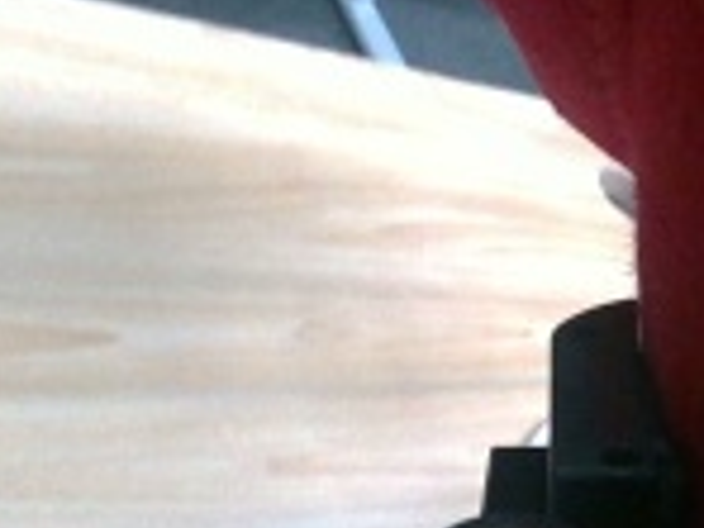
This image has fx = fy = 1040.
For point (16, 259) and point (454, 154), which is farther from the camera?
Point (454, 154)
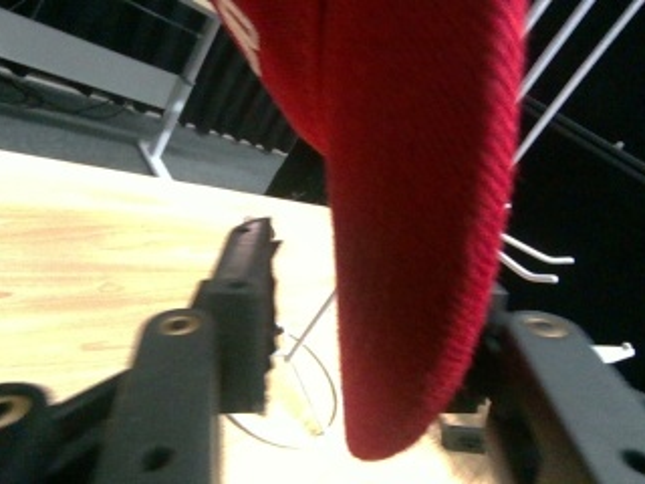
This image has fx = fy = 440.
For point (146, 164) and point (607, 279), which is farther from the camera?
Point (146, 164)
